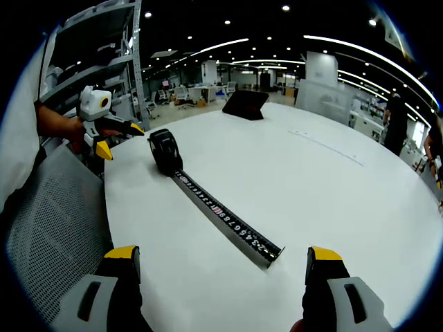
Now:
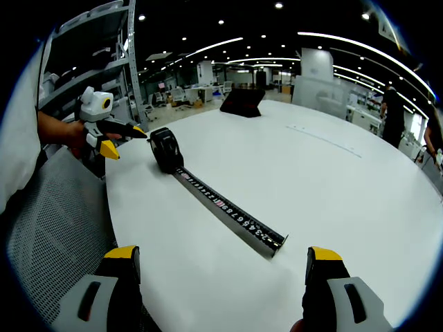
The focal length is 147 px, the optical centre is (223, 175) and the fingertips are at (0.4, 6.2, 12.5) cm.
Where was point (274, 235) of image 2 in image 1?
[271, 246]
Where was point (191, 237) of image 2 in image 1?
[187, 243]
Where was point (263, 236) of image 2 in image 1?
[259, 247]
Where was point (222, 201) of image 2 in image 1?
[220, 208]
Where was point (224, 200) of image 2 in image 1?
[222, 207]
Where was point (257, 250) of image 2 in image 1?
[253, 260]
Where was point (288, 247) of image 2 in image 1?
[285, 259]
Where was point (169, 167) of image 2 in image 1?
[168, 169]
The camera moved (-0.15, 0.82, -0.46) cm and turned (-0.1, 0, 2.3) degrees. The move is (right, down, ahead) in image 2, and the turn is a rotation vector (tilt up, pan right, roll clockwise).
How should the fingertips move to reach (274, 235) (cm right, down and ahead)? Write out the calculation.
In image 1: (271, 246)
Lens distortion: too large to triangulate
Depth by eye ≈ 14.8 cm
Right of the camera ≈ 5.8 cm
Down from the camera ≈ 6.7 cm
Offset = (right, down, depth) - fingertips = (5.8, 6.7, 14.8) - (0.4, 6.2, 12.5) = (5.4, 0.5, 2.3) cm
Between the fingers? no
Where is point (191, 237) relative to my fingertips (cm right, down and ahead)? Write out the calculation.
In image 1: (187, 243)
Lens distortion: small
Corrected for the turn = (187, 243) rotated by (0.1, 0, -2.3) degrees = (190, 244)
Parallax in y = 244 - 237 = 7 px, too small to triangulate
Depth by eye ≈ 17.1 cm
Right of the camera ≈ -4.0 cm
Down from the camera ≈ 7.8 cm
Offset = (right, down, depth) - fingertips = (-4.0, 7.8, 17.1) - (0.4, 6.2, 12.5) = (-4.4, 1.6, 4.6) cm
Between the fingers? no
